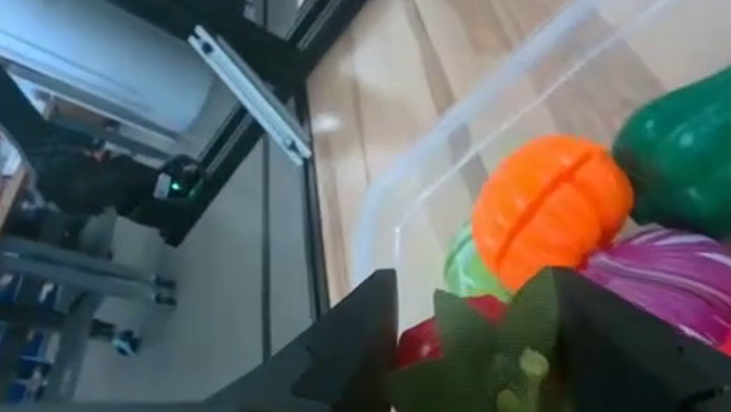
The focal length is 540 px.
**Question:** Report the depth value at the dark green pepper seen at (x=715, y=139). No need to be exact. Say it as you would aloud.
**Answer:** Fourteen centimetres

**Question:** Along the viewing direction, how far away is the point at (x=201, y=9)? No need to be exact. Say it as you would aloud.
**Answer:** Forty-eight centimetres

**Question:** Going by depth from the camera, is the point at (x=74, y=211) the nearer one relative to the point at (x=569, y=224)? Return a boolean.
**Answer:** False

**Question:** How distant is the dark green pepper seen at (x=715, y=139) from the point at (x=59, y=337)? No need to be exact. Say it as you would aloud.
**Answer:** Three hundred eighty-eight centimetres

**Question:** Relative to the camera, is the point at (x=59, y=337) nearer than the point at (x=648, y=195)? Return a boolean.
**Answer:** False

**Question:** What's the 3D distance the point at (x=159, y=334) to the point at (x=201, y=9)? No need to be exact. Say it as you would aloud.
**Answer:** Three hundred sixteen centimetres

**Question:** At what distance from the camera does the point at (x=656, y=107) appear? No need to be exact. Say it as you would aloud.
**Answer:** Fifteen centimetres

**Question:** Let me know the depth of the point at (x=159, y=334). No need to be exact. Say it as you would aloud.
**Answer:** Three hundred thirty-two centimetres

